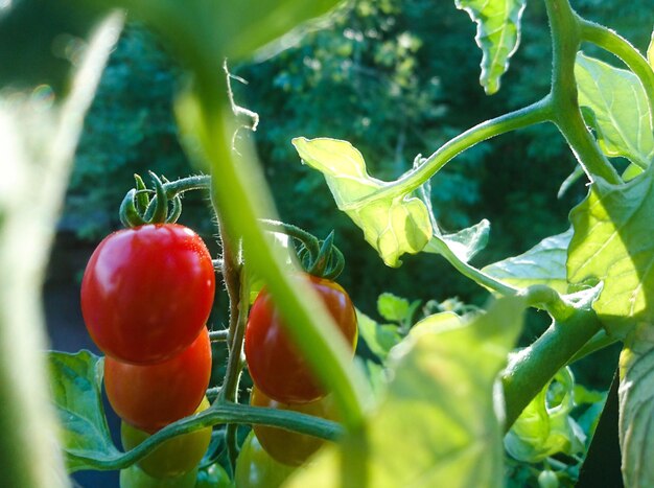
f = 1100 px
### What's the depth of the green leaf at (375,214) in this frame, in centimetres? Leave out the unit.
31.3

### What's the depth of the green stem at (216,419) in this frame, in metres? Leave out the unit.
0.252

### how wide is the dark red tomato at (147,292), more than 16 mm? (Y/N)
Y.

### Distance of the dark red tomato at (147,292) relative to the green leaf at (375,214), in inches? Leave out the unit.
2.8

